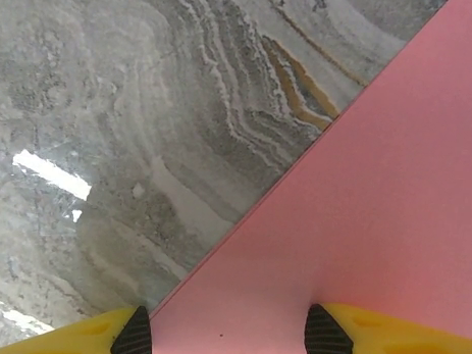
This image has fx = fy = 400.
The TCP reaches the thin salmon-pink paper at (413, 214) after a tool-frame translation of 3.7 cm right, 2.9 cm up and 0.1 cm forward.
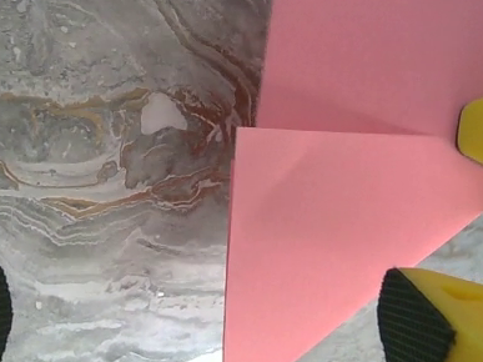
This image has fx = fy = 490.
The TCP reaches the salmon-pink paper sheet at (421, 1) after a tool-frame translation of 7.5 cm right, 3.5 cm up and 9.4 cm forward.
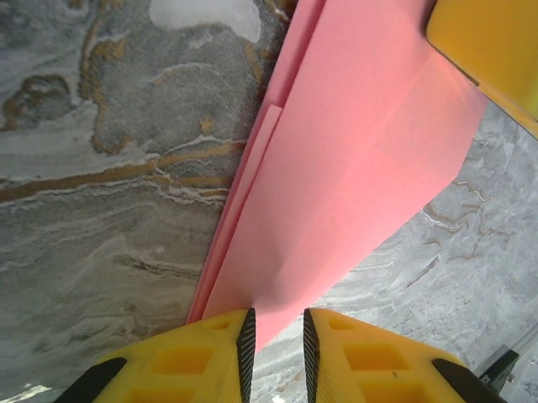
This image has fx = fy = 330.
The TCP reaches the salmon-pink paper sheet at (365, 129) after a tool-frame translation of 2.4 cm right, 5.0 cm up and 2.3 cm forward.
